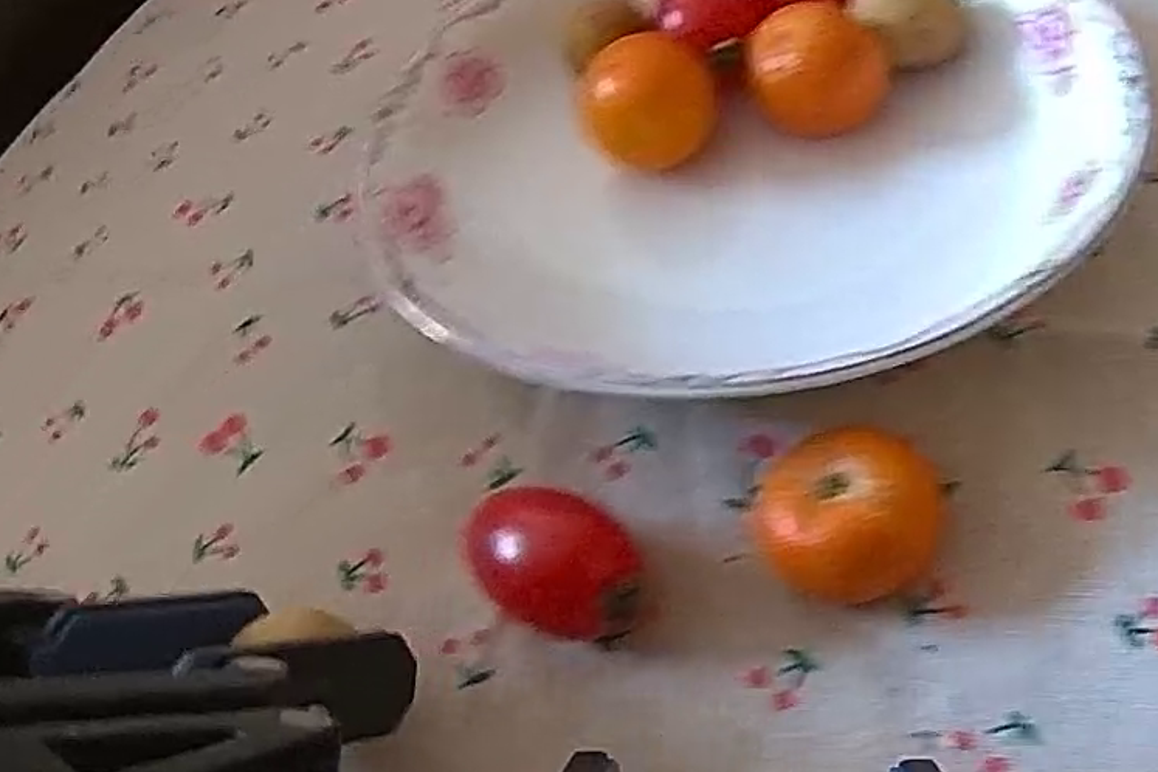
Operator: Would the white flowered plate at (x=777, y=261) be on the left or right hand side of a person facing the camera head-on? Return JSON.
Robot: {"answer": "left"}
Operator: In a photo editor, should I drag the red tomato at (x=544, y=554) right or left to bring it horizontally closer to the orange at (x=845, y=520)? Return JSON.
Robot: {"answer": "right"}
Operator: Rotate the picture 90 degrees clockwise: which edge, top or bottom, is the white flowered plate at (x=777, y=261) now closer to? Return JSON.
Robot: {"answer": "bottom"}
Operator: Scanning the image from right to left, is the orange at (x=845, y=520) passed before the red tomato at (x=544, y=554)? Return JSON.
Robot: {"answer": "yes"}
